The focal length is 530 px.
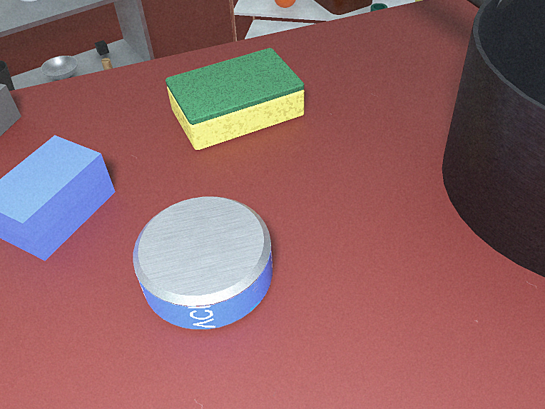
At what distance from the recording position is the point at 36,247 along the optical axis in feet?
1.164

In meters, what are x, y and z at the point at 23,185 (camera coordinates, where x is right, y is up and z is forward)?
(-0.168, 0.013, 0.359)

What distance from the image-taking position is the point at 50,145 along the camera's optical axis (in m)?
0.387

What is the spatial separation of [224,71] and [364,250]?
7.94 inches

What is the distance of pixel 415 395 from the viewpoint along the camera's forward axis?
291 mm

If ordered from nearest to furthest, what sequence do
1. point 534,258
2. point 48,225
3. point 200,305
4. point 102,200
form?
point 200,305, point 534,258, point 48,225, point 102,200

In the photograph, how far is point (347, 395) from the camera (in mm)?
293

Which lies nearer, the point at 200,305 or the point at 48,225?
the point at 200,305

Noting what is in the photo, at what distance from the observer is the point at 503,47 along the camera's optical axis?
40.2 cm

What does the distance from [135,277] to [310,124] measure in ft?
0.647

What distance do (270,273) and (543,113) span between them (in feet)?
0.585

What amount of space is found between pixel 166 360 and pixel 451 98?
328mm

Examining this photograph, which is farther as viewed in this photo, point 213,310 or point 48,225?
point 48,225

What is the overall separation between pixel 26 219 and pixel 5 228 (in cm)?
3.3

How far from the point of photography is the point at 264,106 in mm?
433

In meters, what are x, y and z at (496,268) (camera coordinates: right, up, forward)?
(0.146, -0.041, 0.346)

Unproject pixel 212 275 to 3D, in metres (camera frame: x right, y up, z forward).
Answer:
(-0.035, -0.041, 0.308)

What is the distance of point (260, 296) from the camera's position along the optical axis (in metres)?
0.326

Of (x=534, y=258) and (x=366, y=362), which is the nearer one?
(x=366, y=362)

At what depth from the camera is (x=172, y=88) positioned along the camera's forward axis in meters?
0.440

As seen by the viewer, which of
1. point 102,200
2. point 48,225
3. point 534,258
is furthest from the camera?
point 102,200

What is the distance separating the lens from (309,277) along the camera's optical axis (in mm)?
347

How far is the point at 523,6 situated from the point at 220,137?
9.72 inches
